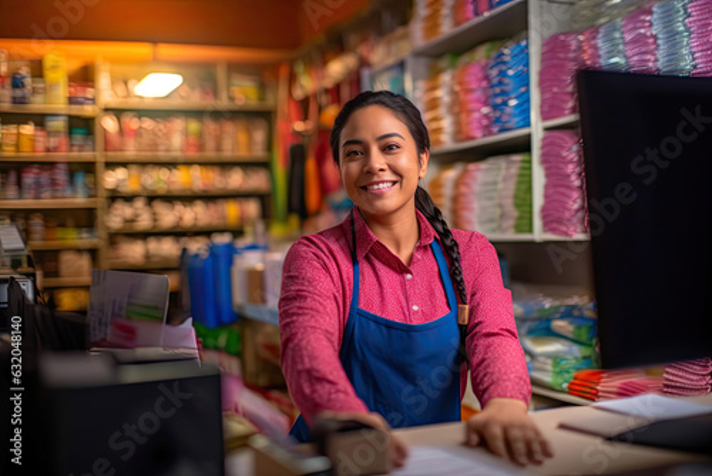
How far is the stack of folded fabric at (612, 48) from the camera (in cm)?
233.4
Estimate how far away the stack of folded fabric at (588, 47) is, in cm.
243.4
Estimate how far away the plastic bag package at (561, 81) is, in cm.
260.7
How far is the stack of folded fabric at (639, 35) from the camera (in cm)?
221.3
